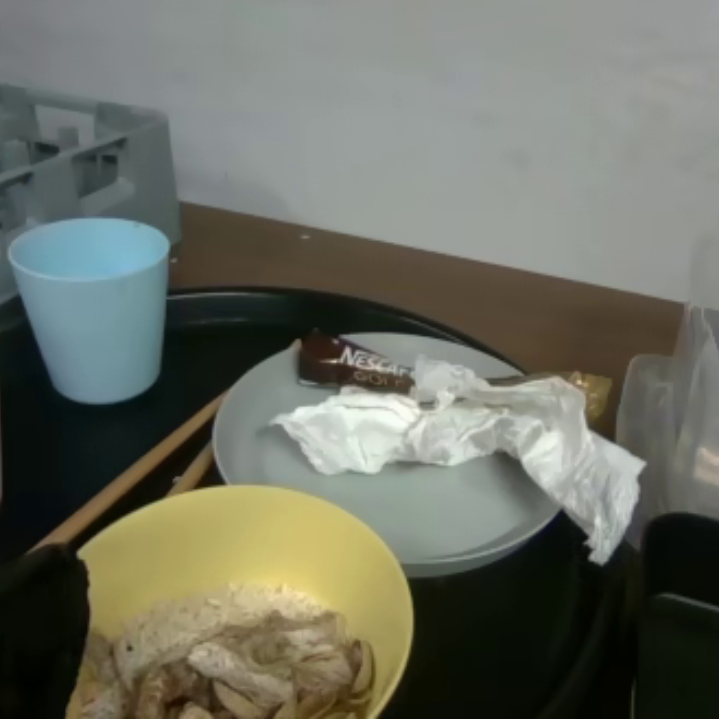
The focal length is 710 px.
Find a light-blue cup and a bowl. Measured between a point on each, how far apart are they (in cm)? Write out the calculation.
Light-blue cup: pixel (86, 261), depth ≈ 39.8 cm
Bowl: pixel (217, 536), depth ≈ 27.6 cm
Difference in the image plane ≈ 16.1 cm
Depth difference = 39.8 - 27.6 = 12.2 cm
Straight-line distance = √(difference in the image plane² + depth difference²) = √(16.1² + 12.2²) = 20.2 cm
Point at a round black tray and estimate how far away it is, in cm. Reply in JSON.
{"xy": [512, 619], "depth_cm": 29.6}
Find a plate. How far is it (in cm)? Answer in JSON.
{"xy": [455, 514], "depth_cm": 34.6}
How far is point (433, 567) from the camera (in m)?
0.306
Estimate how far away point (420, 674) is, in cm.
27.0
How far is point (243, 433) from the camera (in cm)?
37.3
